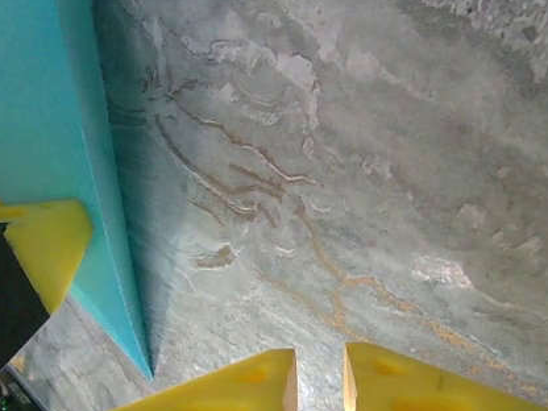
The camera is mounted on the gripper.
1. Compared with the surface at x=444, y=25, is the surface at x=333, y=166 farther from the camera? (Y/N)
Y
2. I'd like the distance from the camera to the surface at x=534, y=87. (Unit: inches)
3.1 inches
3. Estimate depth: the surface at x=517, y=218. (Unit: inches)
3.4 inches
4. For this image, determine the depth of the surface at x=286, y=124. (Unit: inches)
4.9 inches
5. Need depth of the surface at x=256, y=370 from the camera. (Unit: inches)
3.2 inches
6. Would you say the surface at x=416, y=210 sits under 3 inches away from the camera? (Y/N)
N
